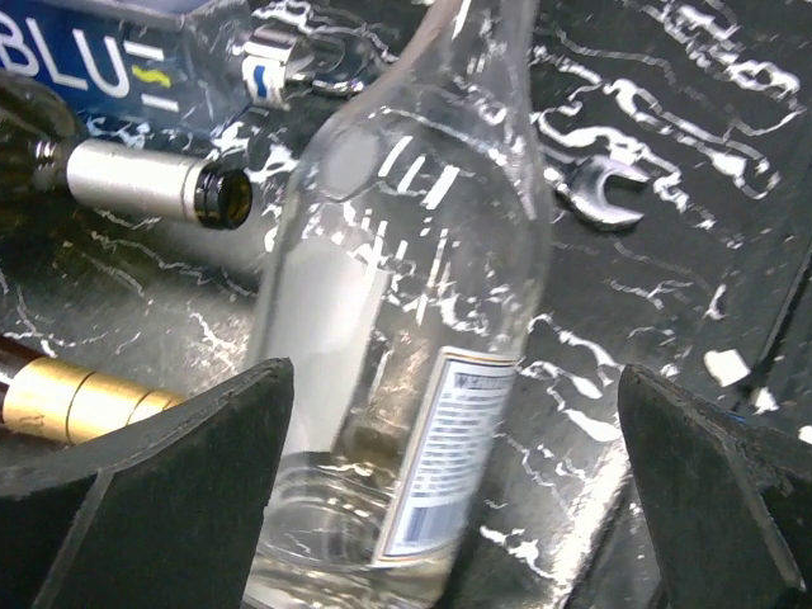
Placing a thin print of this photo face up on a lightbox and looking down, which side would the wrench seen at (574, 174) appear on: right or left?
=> right
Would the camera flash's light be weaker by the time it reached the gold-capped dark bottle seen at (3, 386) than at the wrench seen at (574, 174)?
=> no
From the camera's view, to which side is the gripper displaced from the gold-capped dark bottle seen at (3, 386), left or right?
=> right
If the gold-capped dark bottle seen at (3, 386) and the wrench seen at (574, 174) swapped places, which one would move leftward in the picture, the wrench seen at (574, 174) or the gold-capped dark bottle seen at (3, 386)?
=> the wrench
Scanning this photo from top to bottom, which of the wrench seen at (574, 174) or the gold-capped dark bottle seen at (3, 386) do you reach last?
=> the gold-capped dark bottle
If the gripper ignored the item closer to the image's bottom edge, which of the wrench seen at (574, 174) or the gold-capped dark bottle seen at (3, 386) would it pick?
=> the wrench
